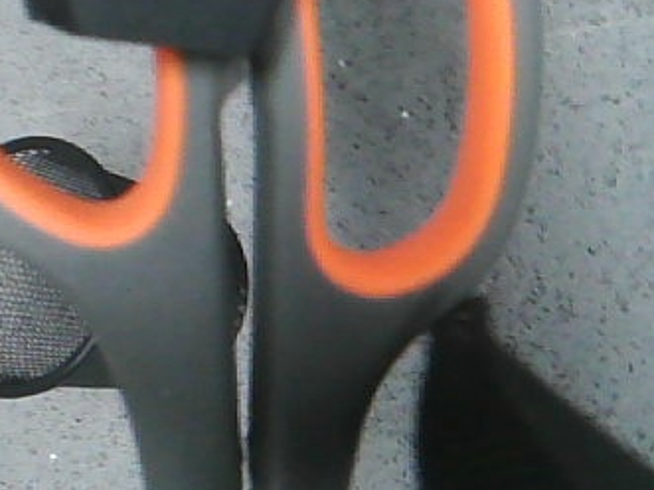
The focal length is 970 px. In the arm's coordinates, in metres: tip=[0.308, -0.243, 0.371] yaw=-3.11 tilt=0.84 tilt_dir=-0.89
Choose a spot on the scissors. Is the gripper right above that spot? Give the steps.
Scissors: at (226, 267)
Where the gripper would land: (203, 383)
Gap right in the image: about 0.004 m
Gap up in the image: about 0.014 m
Image right, in the arm's axes = (cos(yaw), sin(yaw)) = (cos(-3.11), sin(-3.11)) = (-1.000, -0.032)
Image up, in the arm's axes = (-sin(yaw), cos(yaw)) = (0.032, -1.000)
Move = gap right * image right + gap up * image up = 0.004 * (-1.000, -0.032) + 0.014 * (0.032, -1.000) = (-0.004, -0.014) m
Target = tip + move = (0.308, -0.243) + (-0.004, -0.014) = (0.304, -0.257) m
Length of the move = sqrt((-0.004)^2 + (-0.014)^2) = 0.015 m
Lined up (within 0.02 m)? 0.015 < 0.02, so yes
